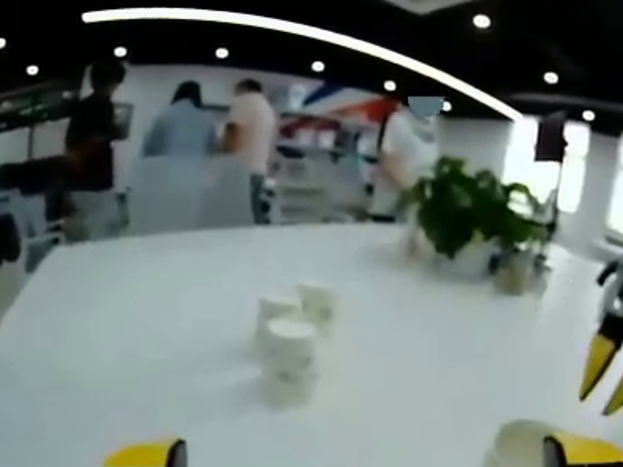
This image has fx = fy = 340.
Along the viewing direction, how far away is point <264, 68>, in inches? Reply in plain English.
The camera depth at point <264, 68> is 194.0 in.
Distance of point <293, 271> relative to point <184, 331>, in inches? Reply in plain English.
In the real scene, point <184, 331> and point <293, 271> are separated by 13.4 in, point to point.
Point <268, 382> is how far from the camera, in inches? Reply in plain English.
From the lens, point <268, 382> is about 13.5 in away.
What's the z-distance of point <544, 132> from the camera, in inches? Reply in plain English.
Point <544, 132> is at a depth of 76.7 in.
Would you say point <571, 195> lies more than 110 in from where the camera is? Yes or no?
yes
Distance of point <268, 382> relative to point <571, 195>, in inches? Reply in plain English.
Point <268, 382> lies at a distance from point <571, 195> of about 228.4 in.
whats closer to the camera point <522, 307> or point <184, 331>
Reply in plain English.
Between point <522, 307> and point <184, 331>, the one more in the foreground is point <184, 331>.
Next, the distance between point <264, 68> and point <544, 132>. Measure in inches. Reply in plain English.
The vector from point <264, 68> to point <544, 132> has a length of 167.7 in.
